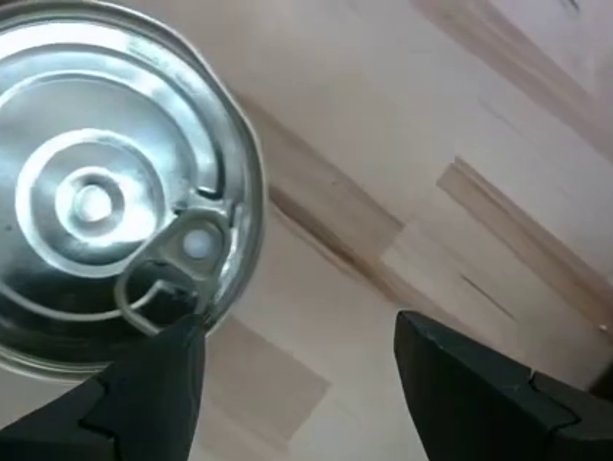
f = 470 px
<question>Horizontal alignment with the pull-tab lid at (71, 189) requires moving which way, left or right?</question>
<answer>Left.</answer>
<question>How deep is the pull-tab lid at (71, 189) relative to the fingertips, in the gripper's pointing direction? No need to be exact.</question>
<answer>4 centimeters.</answer>
